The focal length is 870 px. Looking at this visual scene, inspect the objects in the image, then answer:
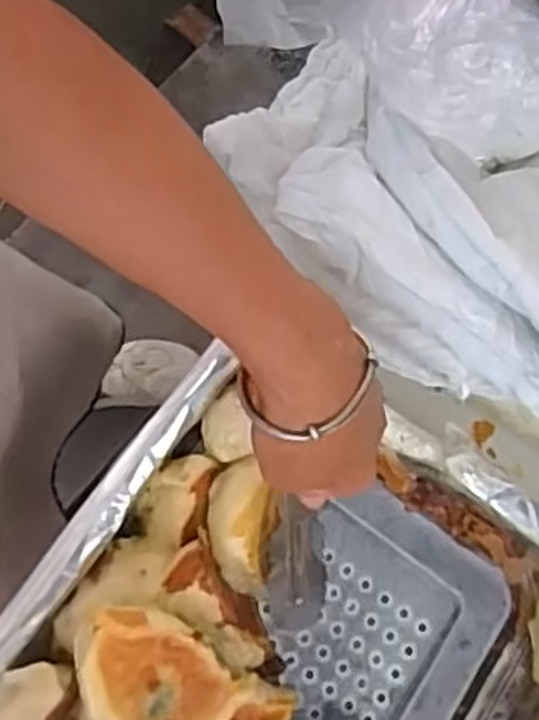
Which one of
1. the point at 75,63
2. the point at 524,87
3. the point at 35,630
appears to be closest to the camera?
the point at 75,63

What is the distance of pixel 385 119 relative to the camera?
530 millimetres

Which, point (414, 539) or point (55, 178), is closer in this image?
point (55, 178)

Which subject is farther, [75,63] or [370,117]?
[370,117]

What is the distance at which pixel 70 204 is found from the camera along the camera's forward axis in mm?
340

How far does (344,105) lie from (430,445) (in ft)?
0.81

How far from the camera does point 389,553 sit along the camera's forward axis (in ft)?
2.14

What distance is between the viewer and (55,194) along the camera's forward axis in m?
0.34

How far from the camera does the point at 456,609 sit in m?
0.65

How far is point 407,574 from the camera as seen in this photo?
65.0 centimetres

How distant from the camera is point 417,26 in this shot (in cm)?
52.6

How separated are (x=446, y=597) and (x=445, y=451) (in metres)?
0.11

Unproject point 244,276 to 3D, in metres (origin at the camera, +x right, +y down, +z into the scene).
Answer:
(-0.010, -0.036, 0.362)

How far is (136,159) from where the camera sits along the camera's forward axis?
0.33 meters

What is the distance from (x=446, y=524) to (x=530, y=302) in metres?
0.23

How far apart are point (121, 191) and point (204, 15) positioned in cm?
126.7

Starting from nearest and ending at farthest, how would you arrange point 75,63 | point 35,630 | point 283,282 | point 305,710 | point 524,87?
1. point 75,63
2. point 283,282
3. point 524,87
4. point 35,630
5. point 305,710

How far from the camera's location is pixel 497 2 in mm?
538

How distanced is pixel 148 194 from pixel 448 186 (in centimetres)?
23.1

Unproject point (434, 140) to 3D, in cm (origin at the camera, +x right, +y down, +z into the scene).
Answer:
(10.0, -13.2, 51.1)

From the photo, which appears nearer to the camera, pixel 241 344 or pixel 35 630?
pixel 241 344

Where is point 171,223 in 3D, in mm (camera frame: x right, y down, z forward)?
(-39, -56, 347)

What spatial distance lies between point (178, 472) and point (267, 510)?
62 mm
